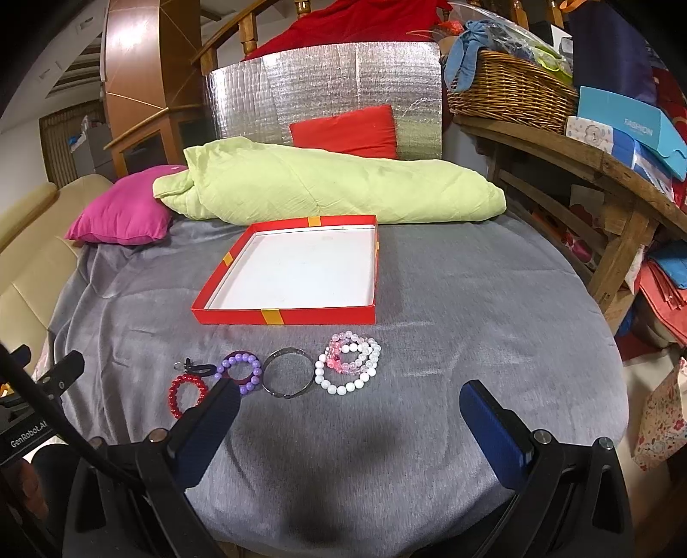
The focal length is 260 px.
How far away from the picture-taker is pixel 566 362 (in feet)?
0.819

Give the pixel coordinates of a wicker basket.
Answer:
[510,92]

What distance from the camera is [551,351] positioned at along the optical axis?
0.882 ft

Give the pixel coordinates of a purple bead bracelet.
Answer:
[240,371]

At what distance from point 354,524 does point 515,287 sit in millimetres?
413

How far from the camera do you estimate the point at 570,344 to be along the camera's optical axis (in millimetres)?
268

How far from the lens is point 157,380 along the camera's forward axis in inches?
12.22

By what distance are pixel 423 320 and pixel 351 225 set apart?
29.9 centimetres

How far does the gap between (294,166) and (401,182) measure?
238 mm

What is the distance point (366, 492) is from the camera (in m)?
0.190

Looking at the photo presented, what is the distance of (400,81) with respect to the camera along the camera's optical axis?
75.7 cm

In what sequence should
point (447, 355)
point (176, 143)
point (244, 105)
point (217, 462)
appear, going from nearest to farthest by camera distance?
point (217, 462), point (447, 355), point (176, 143), point (244, 105)

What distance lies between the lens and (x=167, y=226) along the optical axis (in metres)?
0.620

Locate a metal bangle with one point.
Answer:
(286, 378)

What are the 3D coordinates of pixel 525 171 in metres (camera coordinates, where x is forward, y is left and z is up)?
(0.780, -0.708, 0.521)

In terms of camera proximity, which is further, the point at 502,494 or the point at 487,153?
the point at 487,153

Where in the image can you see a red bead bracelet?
(185, 395)

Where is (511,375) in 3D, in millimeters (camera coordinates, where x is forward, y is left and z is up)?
(256, -190, -85)

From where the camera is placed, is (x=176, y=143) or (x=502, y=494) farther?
(x=176, y=143)

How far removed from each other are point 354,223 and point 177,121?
3.142 feet

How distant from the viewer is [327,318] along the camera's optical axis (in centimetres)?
34.8
